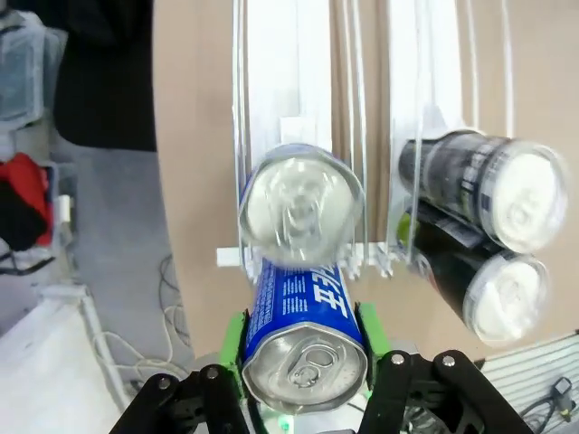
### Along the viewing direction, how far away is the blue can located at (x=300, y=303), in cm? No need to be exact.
12 cm.

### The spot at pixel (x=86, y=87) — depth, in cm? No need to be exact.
65 cm.

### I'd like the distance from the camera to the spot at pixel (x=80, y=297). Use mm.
1277 mm.

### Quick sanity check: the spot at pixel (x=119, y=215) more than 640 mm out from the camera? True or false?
True.

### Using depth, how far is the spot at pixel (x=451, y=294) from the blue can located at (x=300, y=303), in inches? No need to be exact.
4 in.

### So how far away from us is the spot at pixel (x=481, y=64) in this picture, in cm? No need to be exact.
24 cm.

